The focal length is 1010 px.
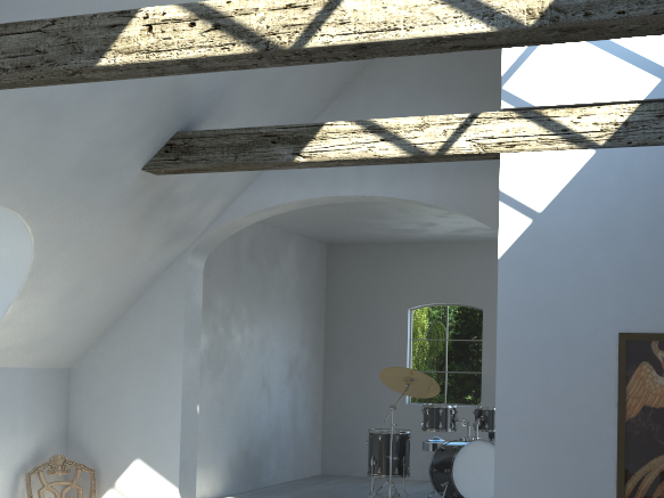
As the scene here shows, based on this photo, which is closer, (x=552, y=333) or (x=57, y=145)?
(x=552, y=333)

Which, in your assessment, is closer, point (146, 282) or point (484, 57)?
point (484, 57)

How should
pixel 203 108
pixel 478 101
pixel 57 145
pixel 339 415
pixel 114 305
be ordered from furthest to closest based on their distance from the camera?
pixel 339 415 → pixel 114 305 → pixel 478 101 → pixel 203 108 → pixel 57 145

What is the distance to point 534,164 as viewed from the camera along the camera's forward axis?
5607 millimetres

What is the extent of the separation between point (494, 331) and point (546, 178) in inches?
264

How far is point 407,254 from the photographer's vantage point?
12.6 meters

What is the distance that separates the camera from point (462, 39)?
3.83m

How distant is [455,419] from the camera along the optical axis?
9914mm

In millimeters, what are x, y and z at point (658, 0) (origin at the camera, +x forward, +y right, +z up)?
(3513, 1135, 861)

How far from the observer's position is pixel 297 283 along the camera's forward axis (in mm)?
12205

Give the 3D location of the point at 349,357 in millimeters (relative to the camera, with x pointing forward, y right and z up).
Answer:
(12761, 217, -1373)

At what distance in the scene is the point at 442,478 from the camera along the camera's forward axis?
32.1 feet

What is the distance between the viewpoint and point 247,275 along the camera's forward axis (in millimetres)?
11006

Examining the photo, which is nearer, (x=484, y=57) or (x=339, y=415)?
(x=484, y=57)

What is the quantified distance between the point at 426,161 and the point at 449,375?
671cm

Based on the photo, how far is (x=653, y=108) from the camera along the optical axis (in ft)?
17.8

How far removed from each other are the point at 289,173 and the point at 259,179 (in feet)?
0.83

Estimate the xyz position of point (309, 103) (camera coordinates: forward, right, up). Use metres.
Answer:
(7.33, -0.16, 1.04)

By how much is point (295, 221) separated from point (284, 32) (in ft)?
23.3

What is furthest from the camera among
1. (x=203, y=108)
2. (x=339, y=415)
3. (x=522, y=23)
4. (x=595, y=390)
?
(x=339, y=415)

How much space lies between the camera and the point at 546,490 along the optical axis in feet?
17.6

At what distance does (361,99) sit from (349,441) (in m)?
6.25

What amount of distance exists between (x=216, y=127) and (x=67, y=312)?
1826mm
